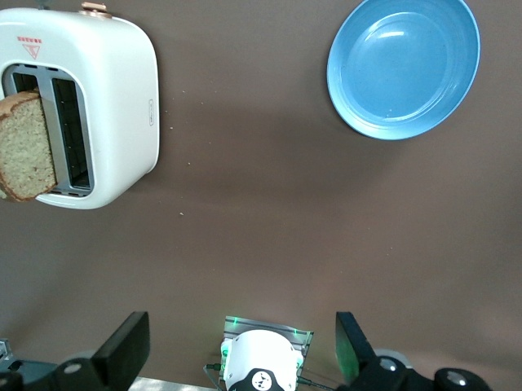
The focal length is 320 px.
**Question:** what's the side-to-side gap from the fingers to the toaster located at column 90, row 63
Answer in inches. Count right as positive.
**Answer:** -6.6

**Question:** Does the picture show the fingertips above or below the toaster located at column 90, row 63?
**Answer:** below

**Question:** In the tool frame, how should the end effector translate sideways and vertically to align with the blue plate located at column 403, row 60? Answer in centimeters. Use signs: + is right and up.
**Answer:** (20.5, 23.1)

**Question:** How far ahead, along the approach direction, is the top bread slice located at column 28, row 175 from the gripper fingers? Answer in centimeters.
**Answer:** 18.6

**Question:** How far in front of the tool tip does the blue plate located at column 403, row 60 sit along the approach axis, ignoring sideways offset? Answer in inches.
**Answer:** 11.7

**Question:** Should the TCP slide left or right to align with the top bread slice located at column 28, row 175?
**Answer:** left

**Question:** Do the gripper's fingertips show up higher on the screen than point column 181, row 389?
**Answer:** yes

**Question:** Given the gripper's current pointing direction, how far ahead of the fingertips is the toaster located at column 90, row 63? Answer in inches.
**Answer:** 6.9

